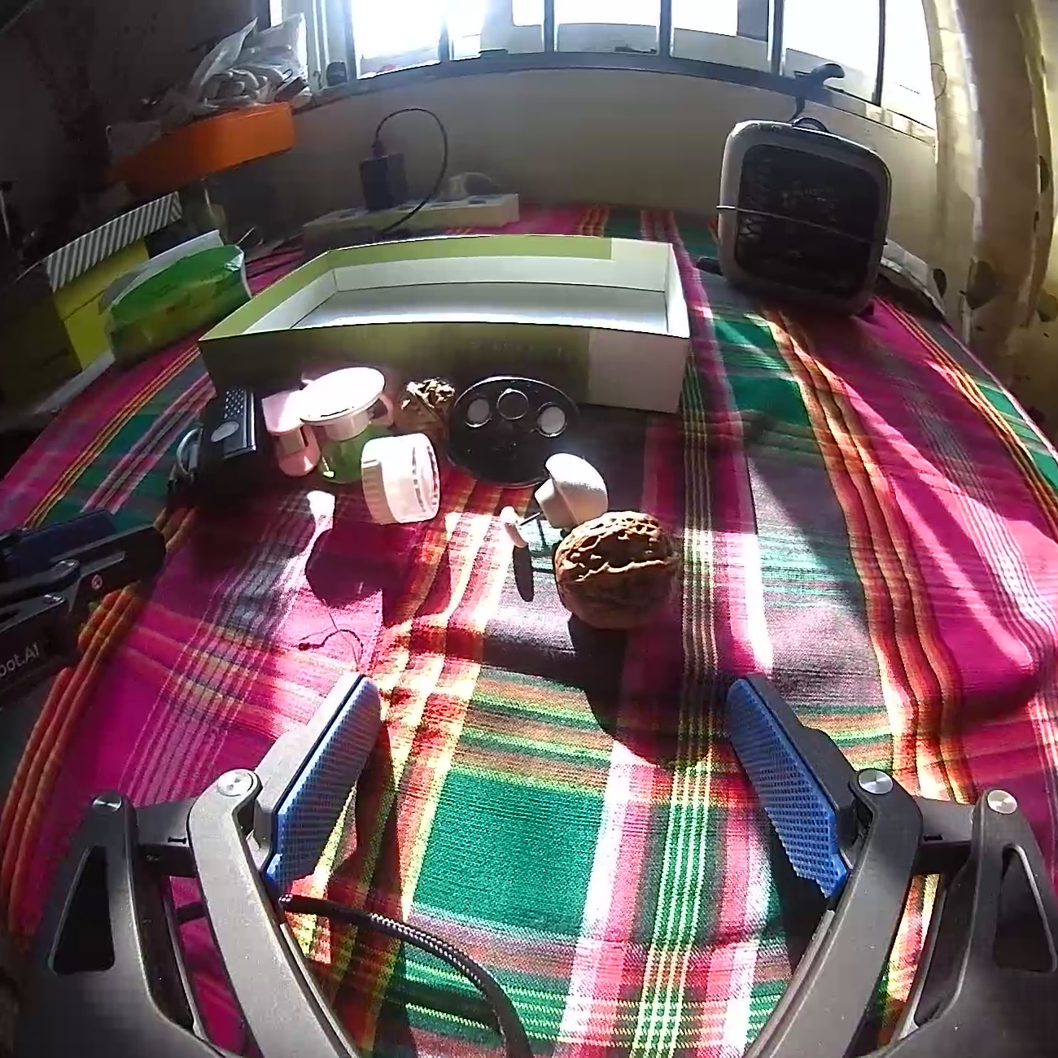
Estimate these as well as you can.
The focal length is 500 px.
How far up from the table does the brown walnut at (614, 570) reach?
0.027 meters
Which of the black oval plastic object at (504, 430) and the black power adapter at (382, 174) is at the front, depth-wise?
the black oval plastic object
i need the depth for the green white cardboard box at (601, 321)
0.257 meters
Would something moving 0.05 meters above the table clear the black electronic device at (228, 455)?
yes
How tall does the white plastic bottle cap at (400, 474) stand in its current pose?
0.026 meters
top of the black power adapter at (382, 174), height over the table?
0.088 meters
